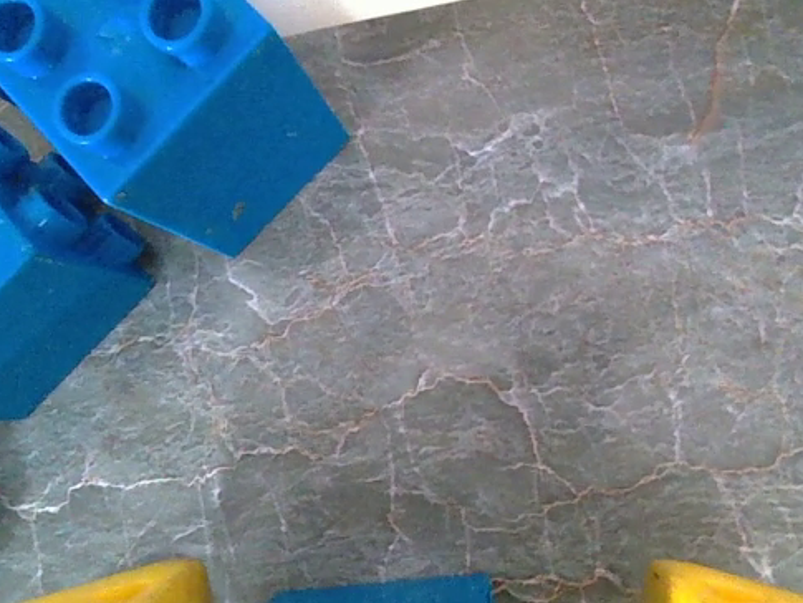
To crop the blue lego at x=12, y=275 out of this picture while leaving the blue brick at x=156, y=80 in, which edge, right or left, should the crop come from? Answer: left
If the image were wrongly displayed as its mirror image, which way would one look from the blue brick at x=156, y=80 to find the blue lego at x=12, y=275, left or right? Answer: right
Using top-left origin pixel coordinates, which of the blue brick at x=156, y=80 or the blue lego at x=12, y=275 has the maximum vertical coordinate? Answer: the blue lego
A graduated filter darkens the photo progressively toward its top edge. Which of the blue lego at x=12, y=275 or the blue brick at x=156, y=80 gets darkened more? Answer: the blue brick
